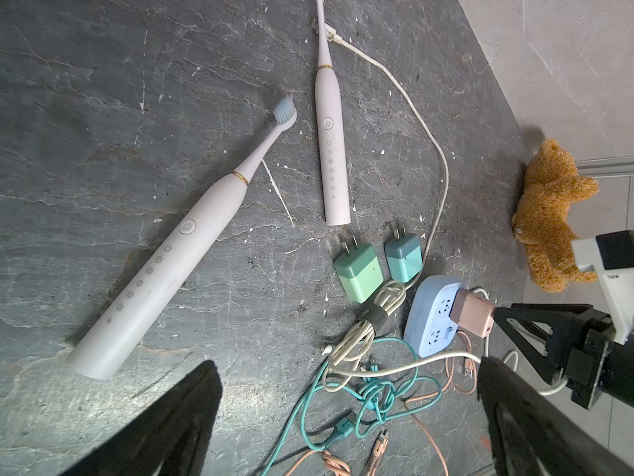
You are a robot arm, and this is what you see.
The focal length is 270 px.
Question: How far should the hand move laterally to line up with the teal adapter seen at (403, 250)? Use centimetres.
Answer: 6.2 cm to the right

Question: Please say if the power strip is on the left or right of the tool.
Answer: right

Question: whats the distance to the big toothbrush seen at (112, 338) from the gripper fingers
Use centimetres.
Answer: 14.4 cm

Question: Could you estimate how far the green adapter seen at (358, 268) is from the fingertips of the gripper? Use centimetres.
Answer: 16.9 cm

Question: How much more forward travel do the fingers need to be level with the power strip? Use centimetres.
Answer: 18.8 cm

